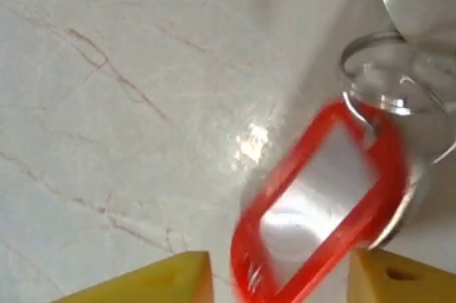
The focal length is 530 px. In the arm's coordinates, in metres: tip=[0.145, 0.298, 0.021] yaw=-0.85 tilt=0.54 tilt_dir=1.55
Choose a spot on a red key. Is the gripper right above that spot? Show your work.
Red key: at (317, 207)
Going straight down, the gripper lands at: (291, 266)
Offset right in the picture ≈ 0.005 m
Offset up in the picture ≈ 0.012 m
Picture right, in the arm's axes = (cos(yaw), sin(yaw)) = (cos(-0.85), sin(-0.85)) = (0.660, -0.751)
Picture up, in the arm's axes = (-sin(yaw), cos(yaw)) = (0.751, 0.660)
Move = offset right × picture right + offset up × picture up = 0.005 × (0.660, -0.751) + 0.012 × (0.751, 0.660) = (0.012, 0.004) m
Goal = tip + move = (0.145, 0.298) + (0.012, 0.004) = (0.157, 0.302) m
Distance to move = √(0.012² + 0.004²) = 0.013 m
Lined up (within 0.02 m)? 0.013 < 0.02, so yes
